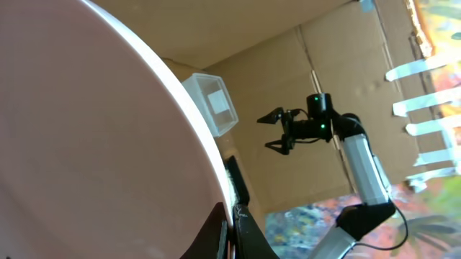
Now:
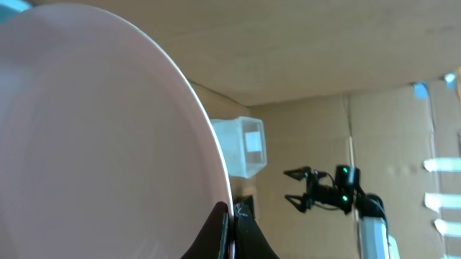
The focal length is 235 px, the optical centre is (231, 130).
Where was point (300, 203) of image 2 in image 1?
[281, 146]
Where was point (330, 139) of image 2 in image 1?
[294, 78]
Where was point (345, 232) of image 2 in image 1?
[331, 163]
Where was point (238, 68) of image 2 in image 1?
[170, 14]
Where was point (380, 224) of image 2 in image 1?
[361, 139]
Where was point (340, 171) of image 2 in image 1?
[311, 101]
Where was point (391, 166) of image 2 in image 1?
[357, 87]
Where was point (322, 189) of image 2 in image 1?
[298, 124]
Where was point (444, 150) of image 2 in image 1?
[399, 56]
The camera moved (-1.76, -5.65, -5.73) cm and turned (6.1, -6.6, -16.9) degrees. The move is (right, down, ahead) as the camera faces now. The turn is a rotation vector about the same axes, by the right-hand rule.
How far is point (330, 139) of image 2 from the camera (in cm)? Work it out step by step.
In image 1: (294, 78)
Lens distortion: small
With the camera's turn undone = (294, 78) rotated by (-6.1, 6.6, 16.9) degrees = (332, 127)
Parallax in y = 127 - 139 = -12 px
Pixels from centre = 127 - 130 = -3 px
Depth = (focal length * move down - pixels from centre * move ahead) / parallax = (235 * (-5.65) - (-3) * (-5.73)) / (-12) = (-1327.75 - 17.19) / (-12) = -1344.94 / (-12) = 112.1 cm
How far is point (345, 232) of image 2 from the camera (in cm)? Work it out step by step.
In image 1: (331, 163)
Lens distortion: small
With the camera's turn undone = (331, 163) rotated by (-6.1, 6.6, 16.9) degrees = (349, 226)
Parallax in y = 226 - 232 = -6 px, too small to triangulate
Estimated depth: about 107.3 cm
